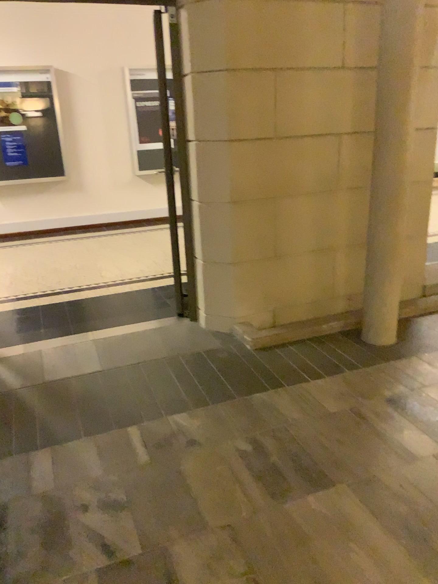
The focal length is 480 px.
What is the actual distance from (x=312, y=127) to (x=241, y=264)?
1017 millimetres

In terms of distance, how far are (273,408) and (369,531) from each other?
85 cm

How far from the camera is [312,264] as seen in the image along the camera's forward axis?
11.5 ft

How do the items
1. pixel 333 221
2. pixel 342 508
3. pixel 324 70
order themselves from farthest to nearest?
pixel 333 221 > pixel 324 70 > pixel 342 508

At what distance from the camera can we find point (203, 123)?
305cm

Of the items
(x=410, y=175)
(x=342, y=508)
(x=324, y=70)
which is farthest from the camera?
(x=324, y=70)

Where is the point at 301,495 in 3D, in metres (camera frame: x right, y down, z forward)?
(0.33, 0.84, 1.93)

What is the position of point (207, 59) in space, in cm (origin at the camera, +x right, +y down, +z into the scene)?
(-6, -136, 290)

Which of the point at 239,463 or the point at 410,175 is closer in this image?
the point at 239,463

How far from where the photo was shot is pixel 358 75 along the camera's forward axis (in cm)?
320

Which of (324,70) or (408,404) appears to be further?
(324,70)

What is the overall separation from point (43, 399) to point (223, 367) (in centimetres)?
104

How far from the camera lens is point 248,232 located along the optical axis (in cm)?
325

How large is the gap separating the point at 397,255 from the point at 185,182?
1.48 m

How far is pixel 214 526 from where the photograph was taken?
1799 mm

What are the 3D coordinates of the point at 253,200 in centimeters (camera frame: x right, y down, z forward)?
(23, -56, 320)

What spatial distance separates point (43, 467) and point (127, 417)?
18.9 inches

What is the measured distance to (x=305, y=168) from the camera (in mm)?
3273

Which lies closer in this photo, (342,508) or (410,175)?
(342,508)

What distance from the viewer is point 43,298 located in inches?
171

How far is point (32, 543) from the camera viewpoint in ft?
5.77

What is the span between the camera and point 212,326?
3449mm

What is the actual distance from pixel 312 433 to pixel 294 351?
0.85 m
